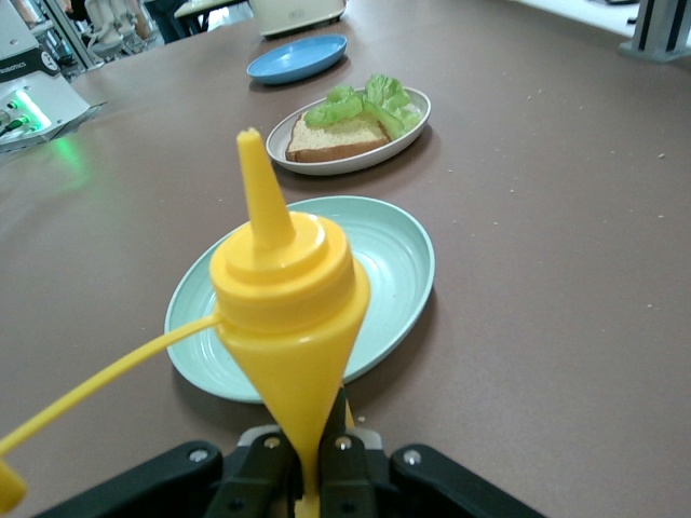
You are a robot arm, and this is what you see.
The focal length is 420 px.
Input: I want the one farther from the camera, the yellow sauce bottle @ [286, 302] or the surface at [84, 281].
Output: The surface at [84, 281]
Input: Checking: how far is the surface at [405, 57] from the yellow sauce bottle @ [286, 302]? Measure in centimetres.
Output: 71.1 cm
Input: How far does the camera sit from the surface at [337, 356]? Measure in centimetres.
Output: 10.7 cm
Input: What's the camera depth reading for the surface at [428, 473]? Measure in centimetres.
Output: 10.3 cm
Input: please estimate depth for the surface at [409, 462]
Measure in centimetres.
Output: 10.7 cm
Input: nearer the camera? the surface at [307, 486] or the surface at [310, 323]
Output: The surface at [310, 323]
Input: Depth of the surface at [405, 57] from the viewer? Measure in centimetres.
Output: 70.2 cm
